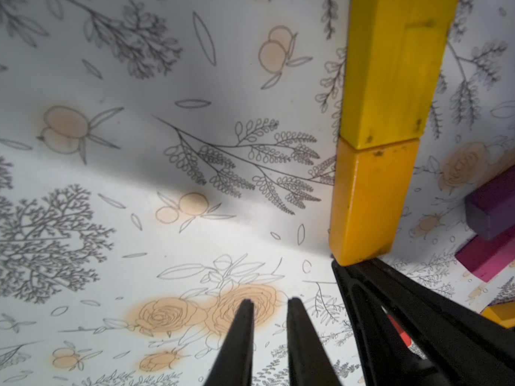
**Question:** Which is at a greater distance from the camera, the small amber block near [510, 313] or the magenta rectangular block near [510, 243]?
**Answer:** the small amber block

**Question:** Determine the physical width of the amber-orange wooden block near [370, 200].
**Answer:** 1.3 in

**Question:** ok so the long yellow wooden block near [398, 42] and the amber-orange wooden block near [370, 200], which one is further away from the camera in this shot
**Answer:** the amber-orange wooden block

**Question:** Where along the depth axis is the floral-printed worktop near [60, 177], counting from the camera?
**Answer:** 3.2 in

